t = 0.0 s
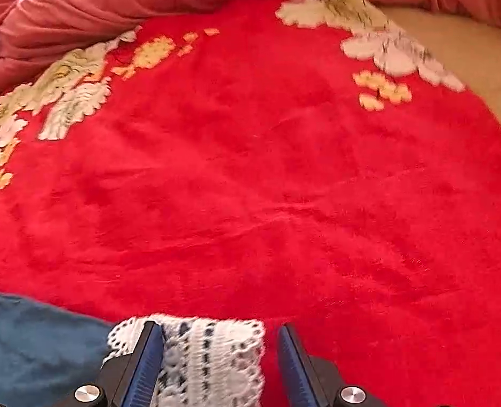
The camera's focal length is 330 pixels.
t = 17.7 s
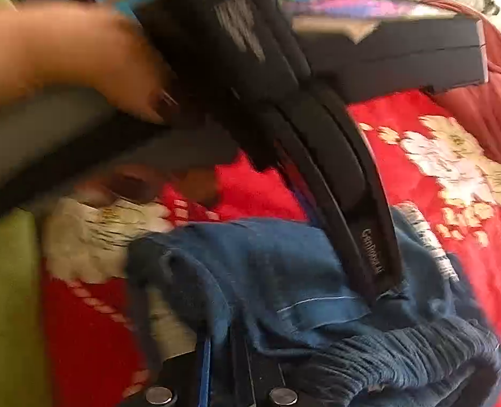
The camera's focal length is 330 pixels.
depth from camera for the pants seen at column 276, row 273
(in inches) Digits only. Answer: 5.7
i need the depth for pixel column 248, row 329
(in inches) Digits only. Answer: 4.8
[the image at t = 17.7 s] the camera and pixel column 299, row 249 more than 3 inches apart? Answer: Yes
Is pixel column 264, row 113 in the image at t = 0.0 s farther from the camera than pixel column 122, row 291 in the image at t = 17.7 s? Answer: Yes
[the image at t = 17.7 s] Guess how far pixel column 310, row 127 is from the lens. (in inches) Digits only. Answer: 3.2
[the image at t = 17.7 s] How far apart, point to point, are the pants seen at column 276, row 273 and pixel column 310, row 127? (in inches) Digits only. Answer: 3.2
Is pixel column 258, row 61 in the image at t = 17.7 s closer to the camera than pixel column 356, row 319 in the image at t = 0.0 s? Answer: Yes
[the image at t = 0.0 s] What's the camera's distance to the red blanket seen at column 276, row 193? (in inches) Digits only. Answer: 7.1
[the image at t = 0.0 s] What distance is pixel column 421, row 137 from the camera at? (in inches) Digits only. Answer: 7.1
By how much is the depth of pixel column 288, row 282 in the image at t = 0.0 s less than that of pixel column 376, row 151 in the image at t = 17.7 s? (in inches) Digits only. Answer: 8.8
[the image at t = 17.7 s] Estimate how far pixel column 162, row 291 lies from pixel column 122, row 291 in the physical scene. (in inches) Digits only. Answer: 1.5
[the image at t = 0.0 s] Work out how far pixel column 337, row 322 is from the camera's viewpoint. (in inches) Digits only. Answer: 4.9
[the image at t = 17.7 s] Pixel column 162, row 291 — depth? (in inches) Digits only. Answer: 5.4
